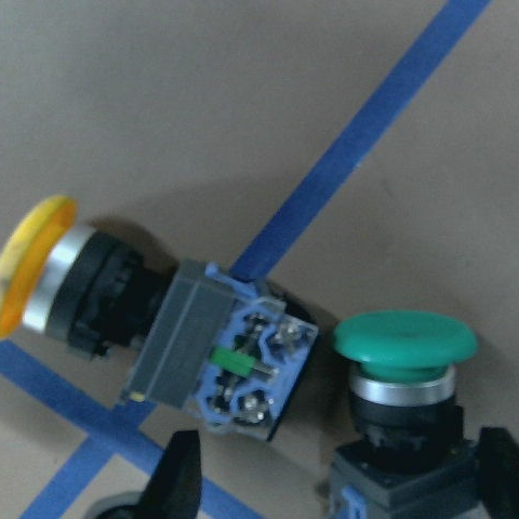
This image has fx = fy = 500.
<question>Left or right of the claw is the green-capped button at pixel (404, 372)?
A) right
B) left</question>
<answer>A</answer>
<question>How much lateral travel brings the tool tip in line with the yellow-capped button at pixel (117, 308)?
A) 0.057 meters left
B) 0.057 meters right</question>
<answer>A</answer>
